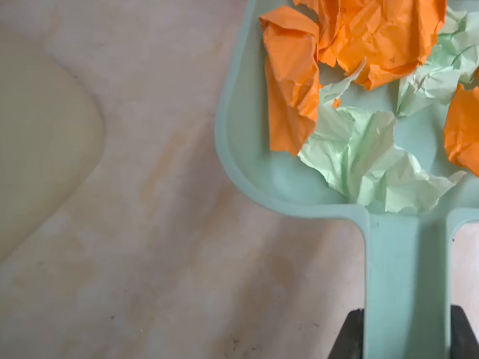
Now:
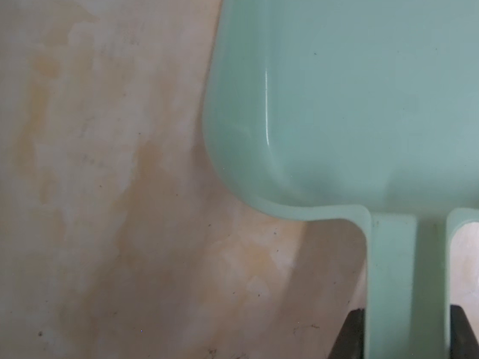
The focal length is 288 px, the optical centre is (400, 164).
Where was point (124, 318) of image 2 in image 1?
[177, 309]
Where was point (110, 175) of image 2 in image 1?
[197, 204]
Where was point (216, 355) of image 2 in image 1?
[238, 344]
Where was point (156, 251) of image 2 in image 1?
[213, 258]
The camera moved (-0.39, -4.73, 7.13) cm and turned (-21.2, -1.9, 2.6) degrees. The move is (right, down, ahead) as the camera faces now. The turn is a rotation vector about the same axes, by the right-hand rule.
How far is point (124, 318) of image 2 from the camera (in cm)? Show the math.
Match in image 1: (177, 309)
Lens distortion: small, but non-square pixels can throw off triangulation
Depth by eye ~ 13.2 cm
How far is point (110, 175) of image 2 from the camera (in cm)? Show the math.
Match in image 1: (197, 204)
Lens distortion: small
With the camera's turn undone = (197, 204) rotated by (21.2, 1.9, -2.6) degrees = (208, 105)
Parallax in x = 208 - 110 = 98 px
Pixels from centre = 208 - 400 = -192 px
Depth = (focal length * move right - pixels from centre * move ahead) / parallax = (288 * (-0.39) - (-192) * 7.13) / 98 = (-112.32 - (-1368.96)) / 98 = 1256.64 / 98 = 12.8 cm
